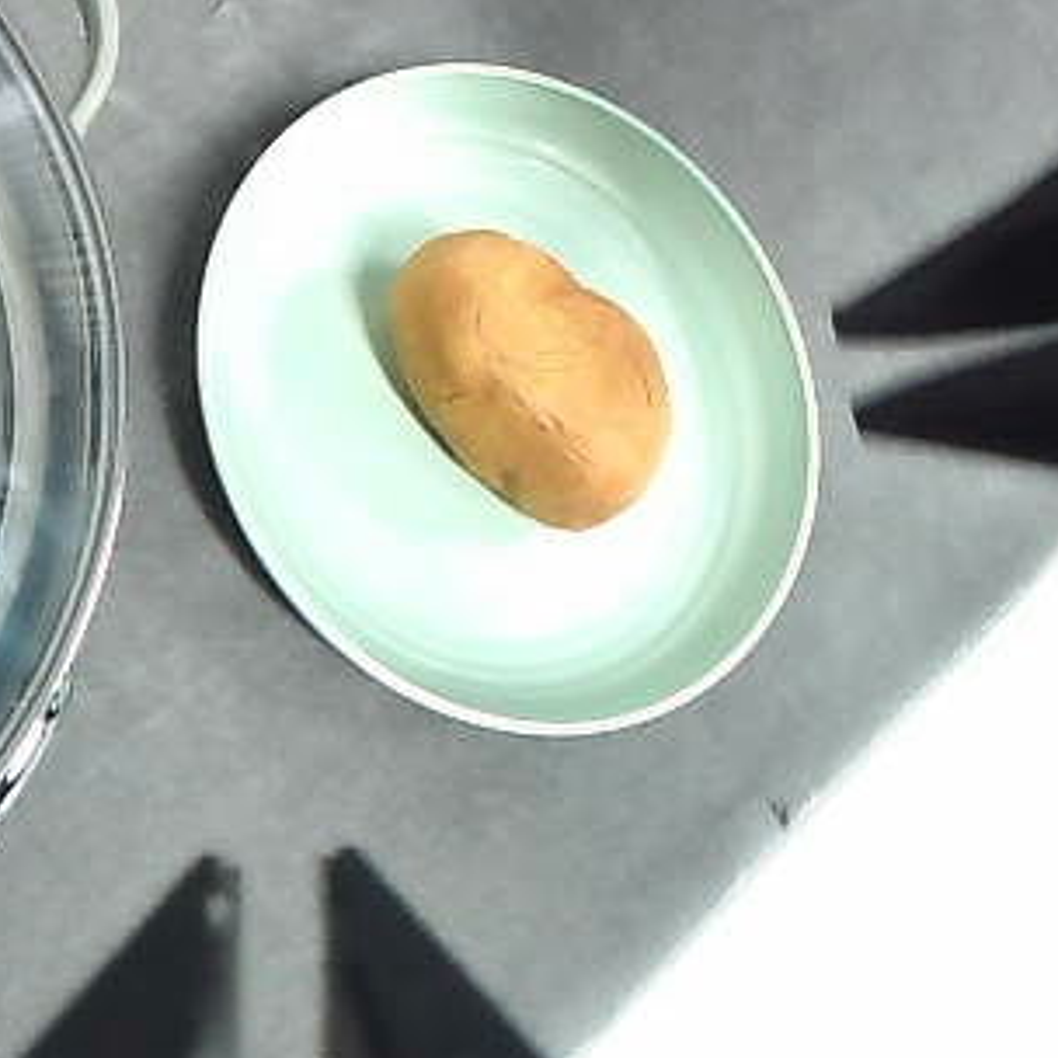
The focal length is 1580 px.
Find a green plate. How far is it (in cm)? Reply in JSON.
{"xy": [516, 624], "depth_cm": 46.7}
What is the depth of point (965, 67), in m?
0.592
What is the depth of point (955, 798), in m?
0.509
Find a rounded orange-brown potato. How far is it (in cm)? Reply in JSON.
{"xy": [530, 370], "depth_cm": 44.0}
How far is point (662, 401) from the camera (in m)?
0.453
